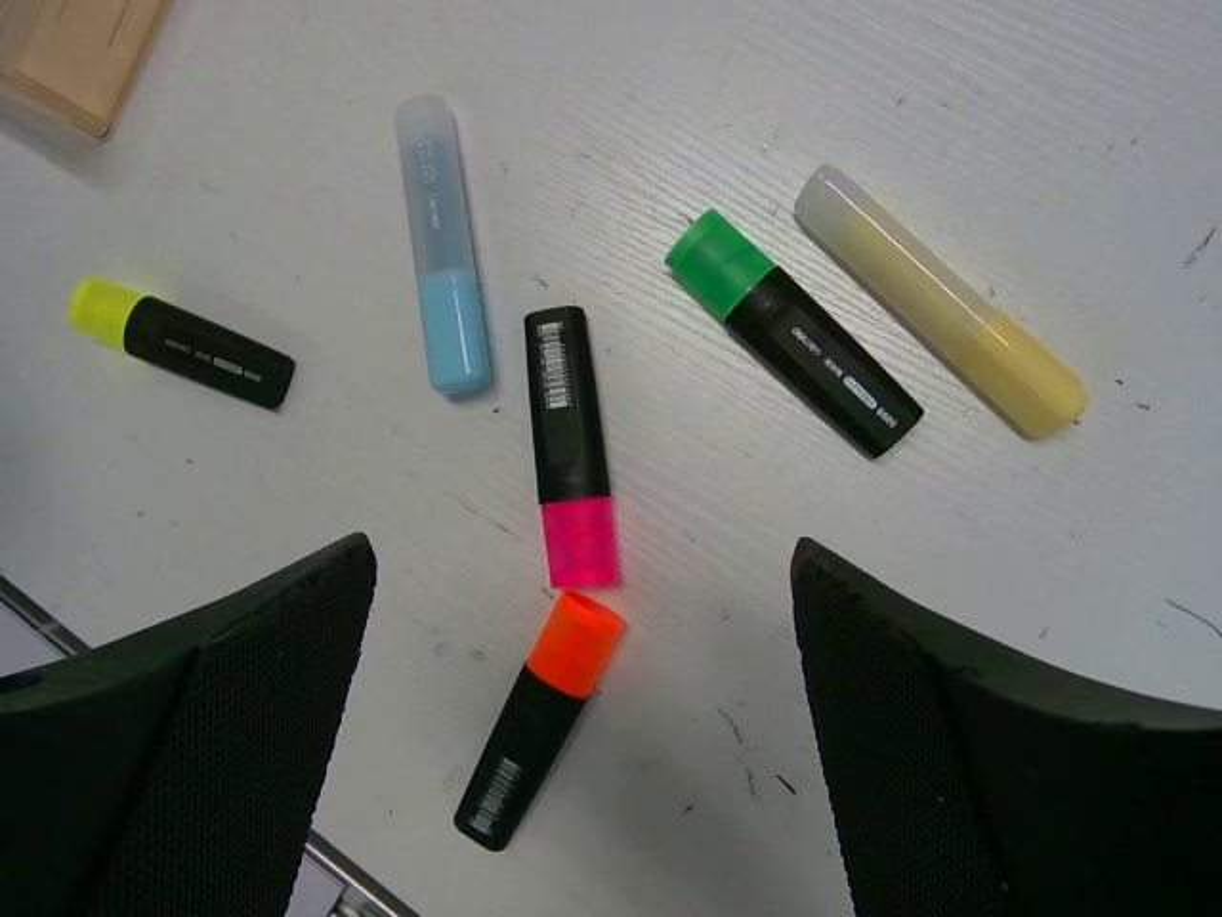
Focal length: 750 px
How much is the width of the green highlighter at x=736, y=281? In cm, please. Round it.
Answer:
It measures about 3 centimeters.
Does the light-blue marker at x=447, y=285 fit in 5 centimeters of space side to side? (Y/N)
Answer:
Y
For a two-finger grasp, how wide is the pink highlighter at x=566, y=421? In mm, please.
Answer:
My estimate is 26 millimeters.
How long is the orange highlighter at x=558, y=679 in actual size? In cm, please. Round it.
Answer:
11 centimeters, roughly.
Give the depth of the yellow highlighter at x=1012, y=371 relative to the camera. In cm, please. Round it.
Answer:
I'd say 24 centimeters.
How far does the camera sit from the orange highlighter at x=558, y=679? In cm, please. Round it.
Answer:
Looks like 28 centimeters.
